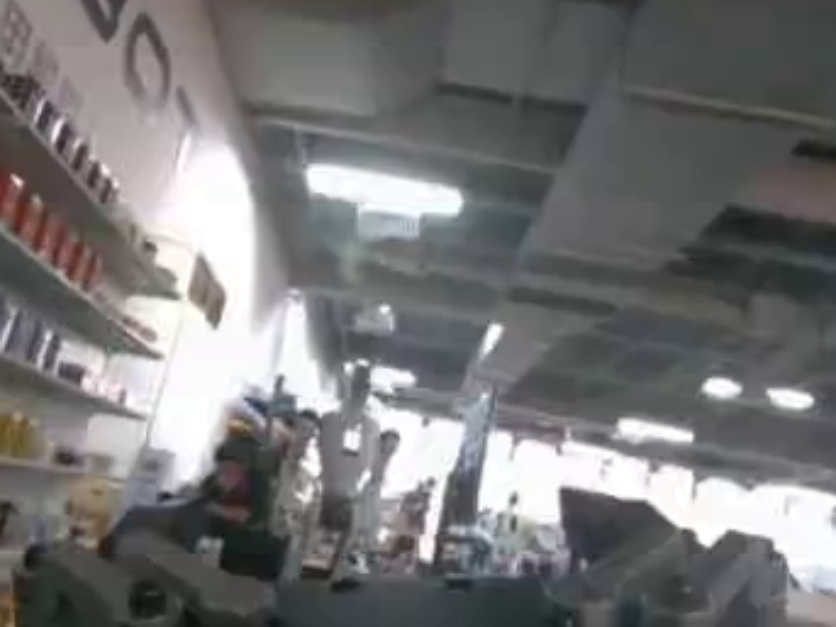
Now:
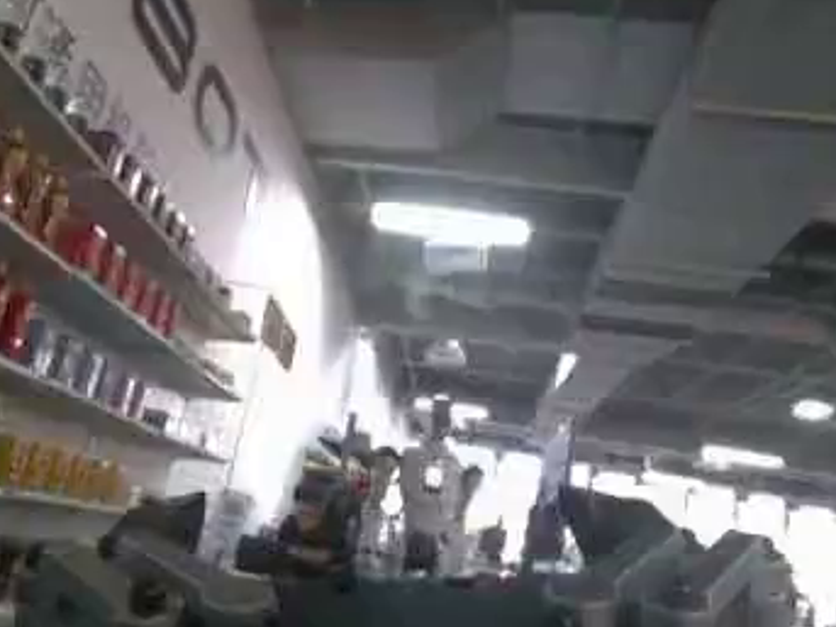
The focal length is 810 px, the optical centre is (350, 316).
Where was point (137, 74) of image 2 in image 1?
[64, 18]
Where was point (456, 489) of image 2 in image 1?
[374, 452]
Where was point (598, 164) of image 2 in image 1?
[531, 140]
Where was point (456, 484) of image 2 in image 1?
[374, 447]
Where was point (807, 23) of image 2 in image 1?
[732, 14]
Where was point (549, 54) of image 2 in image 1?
[487, 27]
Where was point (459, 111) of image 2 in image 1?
[396, 77]
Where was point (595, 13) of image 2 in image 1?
out of view
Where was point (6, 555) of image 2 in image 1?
out of view
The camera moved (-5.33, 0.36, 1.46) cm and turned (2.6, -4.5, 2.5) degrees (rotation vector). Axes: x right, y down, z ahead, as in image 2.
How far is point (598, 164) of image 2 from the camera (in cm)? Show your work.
Same point in image 1: (531, 140)
Lens distortion: small
Corrected for the turn = (531, 140) rotated by (-2.6, 4.5, -2.5) degrees = (590, 166)
Parallax in x = 590 - 598 = -8 px, too small to triangulate
Depth by eye ≈ 491.4 cm
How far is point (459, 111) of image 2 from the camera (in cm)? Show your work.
Same point in image 1: (396, 77)
Lens distortion: small
Corrected for the turn = (396, 77) rotated by (-2.6, 4.5, -2.5) degrees = (450, 112)
Parallax in x = 450 - 459 = -9 px, too small to triangulate
Depth by eye ≈ 473.2 cm
